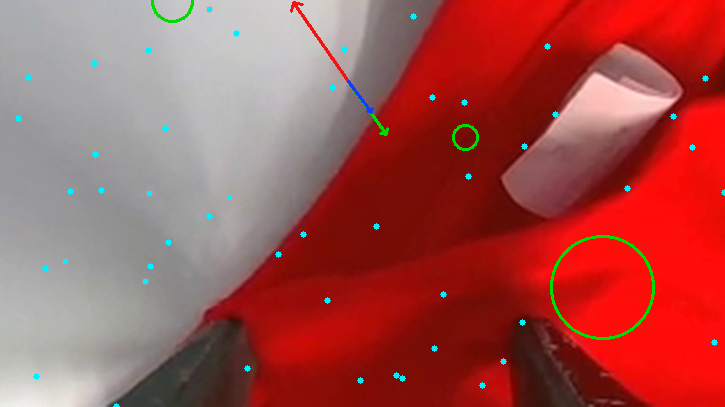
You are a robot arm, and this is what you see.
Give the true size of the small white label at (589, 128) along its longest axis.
2.7 cm.

